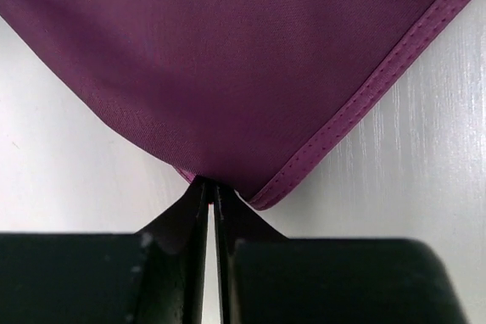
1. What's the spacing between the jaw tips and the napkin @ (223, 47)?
2 inches
